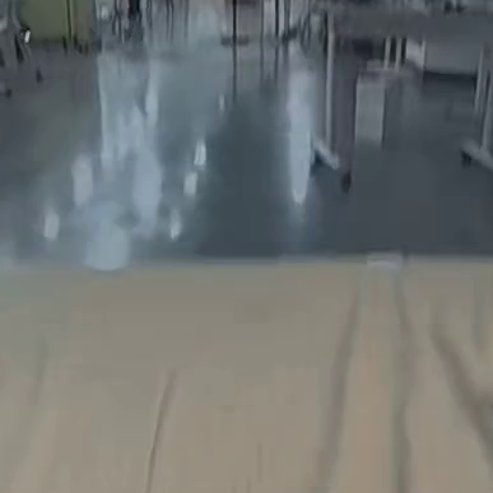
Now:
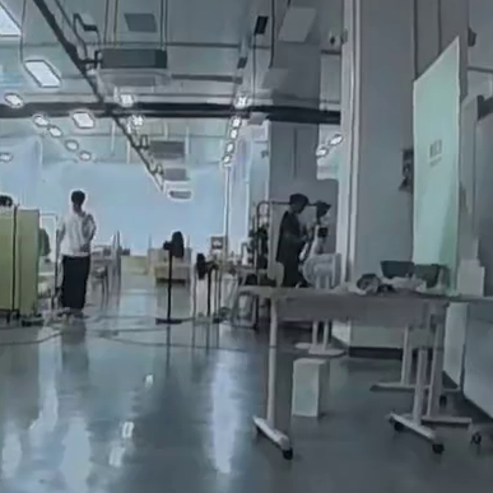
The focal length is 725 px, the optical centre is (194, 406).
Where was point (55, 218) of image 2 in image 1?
out of view
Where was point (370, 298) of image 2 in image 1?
[439, 18]
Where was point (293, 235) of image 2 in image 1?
out of view
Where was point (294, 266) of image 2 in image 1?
out of view
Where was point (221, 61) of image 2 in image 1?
out of view
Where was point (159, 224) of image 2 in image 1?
out of view
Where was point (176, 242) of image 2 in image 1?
out of view
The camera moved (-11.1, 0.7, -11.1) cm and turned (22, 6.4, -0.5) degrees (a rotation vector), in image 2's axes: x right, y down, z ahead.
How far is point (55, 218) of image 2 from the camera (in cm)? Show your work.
In image 1: out of view, so can't triangulate
Depth by eye ~ 703.0 cm
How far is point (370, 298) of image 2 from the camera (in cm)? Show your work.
In image 1: (439, 18)
Lens distortion: too large to triangulate
Depth by eye ~ 327.5 cm
